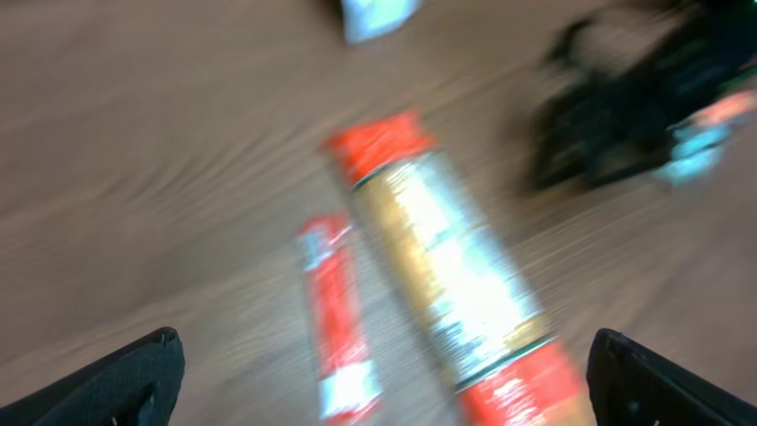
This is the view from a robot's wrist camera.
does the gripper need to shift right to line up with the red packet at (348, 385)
no
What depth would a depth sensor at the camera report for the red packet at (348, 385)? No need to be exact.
0.28 metres
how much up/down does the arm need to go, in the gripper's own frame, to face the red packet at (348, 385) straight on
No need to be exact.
down: 0.16 metres
